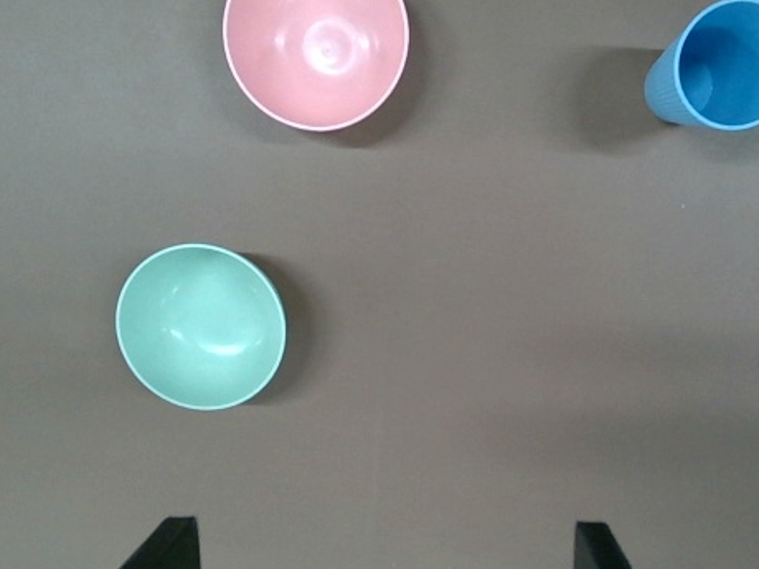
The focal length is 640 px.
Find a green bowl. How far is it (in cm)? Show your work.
Location: (202, 325)
Edge pixels: (116, 327), (284, 327)
Size in the image = 284 - 116 = 168 px
True size ≈ 13.1 cm
Depth = focal length * true size / size in the image = 640 * 13.1 / 168 = 49.9 cm
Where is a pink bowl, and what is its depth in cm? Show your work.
Location: (315, 28)
Edge pixels: (223, 32), (408, 32)
Size in the image = 408 - 223 = 185 px
True size ≈ 13.6 cm
Depth = focal length * true size / size in the image = 640 * 13.6 / 185 = 47.0 cm
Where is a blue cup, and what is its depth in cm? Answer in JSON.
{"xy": [730, 73], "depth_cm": 48.2}
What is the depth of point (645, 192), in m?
0.53
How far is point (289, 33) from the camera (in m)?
0.50
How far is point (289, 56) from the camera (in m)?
0.50
